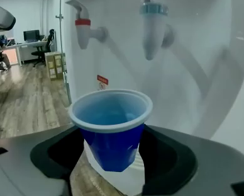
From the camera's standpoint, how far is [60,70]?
1.461m

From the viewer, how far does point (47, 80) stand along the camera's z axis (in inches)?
55.44

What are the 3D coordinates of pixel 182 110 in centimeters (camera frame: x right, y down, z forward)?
(8.0, 1.9, 11.9)

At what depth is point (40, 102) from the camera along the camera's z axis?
3.010 ft

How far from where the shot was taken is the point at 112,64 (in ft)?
0.527

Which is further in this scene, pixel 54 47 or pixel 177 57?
pixel 54 47

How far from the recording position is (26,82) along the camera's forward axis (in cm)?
123.9

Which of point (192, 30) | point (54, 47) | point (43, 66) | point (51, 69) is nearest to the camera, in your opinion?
point (192, 30)

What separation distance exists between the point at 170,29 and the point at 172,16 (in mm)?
16

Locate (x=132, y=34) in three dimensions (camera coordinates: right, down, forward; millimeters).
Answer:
(18, -89, 115)

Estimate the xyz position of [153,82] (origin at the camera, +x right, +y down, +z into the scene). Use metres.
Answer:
(0.045, -0.021, 0.130)

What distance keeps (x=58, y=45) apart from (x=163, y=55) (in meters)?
3.054

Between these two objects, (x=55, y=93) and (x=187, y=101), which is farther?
(x=55, y=93)

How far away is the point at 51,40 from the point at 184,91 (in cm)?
366.9

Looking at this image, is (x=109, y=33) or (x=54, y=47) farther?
(x=54, y=47)

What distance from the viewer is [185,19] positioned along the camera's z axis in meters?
0.071

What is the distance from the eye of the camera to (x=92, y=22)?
143mm

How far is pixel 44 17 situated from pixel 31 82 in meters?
2.997

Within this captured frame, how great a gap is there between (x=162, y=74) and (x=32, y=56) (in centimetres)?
420.4

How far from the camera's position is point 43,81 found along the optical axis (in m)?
1.359

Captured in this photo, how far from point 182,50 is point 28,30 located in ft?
14.694

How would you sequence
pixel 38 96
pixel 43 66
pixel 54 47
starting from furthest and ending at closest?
pixel 54 47
pixel 43 66
pixel 38 96

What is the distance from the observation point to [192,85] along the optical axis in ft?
0.325
